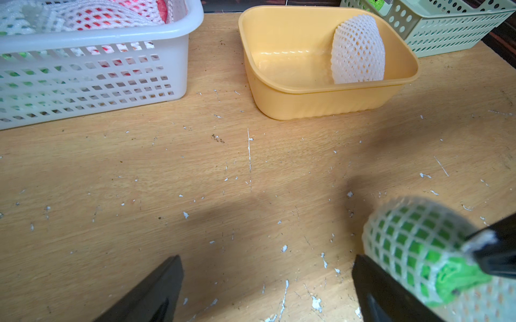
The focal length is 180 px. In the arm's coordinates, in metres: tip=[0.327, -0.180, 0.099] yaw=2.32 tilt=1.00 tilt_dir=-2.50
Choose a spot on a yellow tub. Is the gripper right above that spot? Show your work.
Yellow tub: at (285, 35)
Spot straight below the gripper: (249, 268)
Gap right in the picture ≈ 0.043 m
Gap up in the picture ≈ 0.305 m
Picture right, in the arm's axes = (cos(yaw), sin(yaw)) = (cos(2.32), sin(2.32)) = (-0.681, 0.732)
Picture up, in the arm's axes = (-sin(yaw), cos(yaw)) = (-0.732, -0.681)
Move = gap right × picture right + gap up × picture up = 0.043 × (-0.681, 0.732) + 0.305 × (-0.732, -0.681) = (-0.253, -0.176) m
Target = tip + move = (0.327, -0.180) + (-0.253, -0.176) = (0.074, -0.356) m
Distance to move = √((-0.253)² + (-0.176)²) = 0.308 m
Lined up (within 0.02 m)? 0.308 ≥ 0.02, so no
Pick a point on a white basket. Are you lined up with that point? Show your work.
White basket: at (58, 81)
Spot straight below the gripper: (249, 268)
Gap right in the picture ≈ -0.186 m
Gap up in the picture ≈ 0.141 m
Picture right, in the arm's axes = (cos(yaw), sin(yaw)) = (cos(2.32), sin(2.32)) = (-0.681, 0.732)
Picture up, in the arm's axes = (-sin(yaw), cos(yaw)) = (-0.732, -0.681)
Move = gap right × picture right + gap up × picture up = -0.186 × (-0.681, 0.732) + 0.141 × (-0.732, -0.681) = (0.023, -0.232) m
Target = tip + move = (0.327, -0.180) + (0.023, -0.232) = (0.350, -0.412) m
Distance to move = √(0.023² + (-0.232)²) = 0.233 m
Lined up (within 0.02 m)? 0.233 ≥ 0.02, so no
